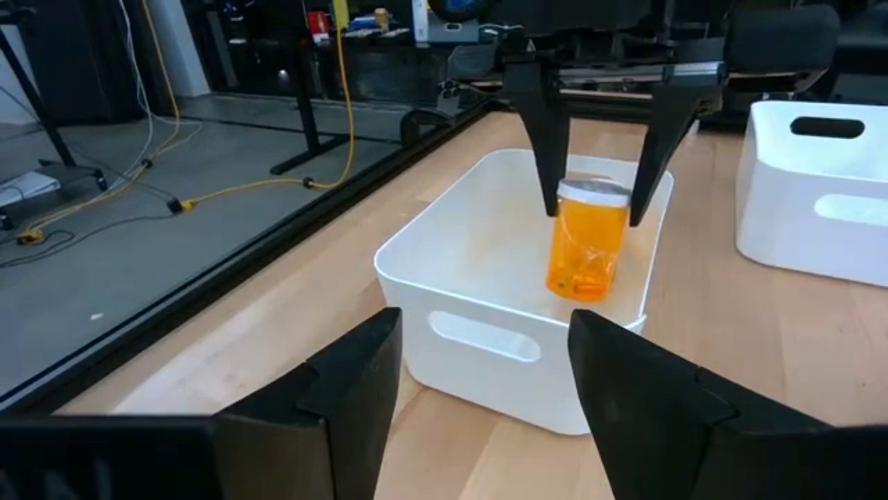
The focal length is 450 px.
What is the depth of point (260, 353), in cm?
30.1
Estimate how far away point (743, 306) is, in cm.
31.3
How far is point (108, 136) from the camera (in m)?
3.676
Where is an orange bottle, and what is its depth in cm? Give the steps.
Location: (590, 240)
Endpoints: (578, 300), (596, 178)
Apparent size = √((596 - 578)² + (300 - 178)²) = 123 px
Actual size ≈ 7.4 cm
Depth = focal length × actual size / apparent size = 450 × 7.4 / 123 = 27.1 cm
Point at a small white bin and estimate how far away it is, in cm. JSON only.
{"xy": [472, 313], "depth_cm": 20.9}
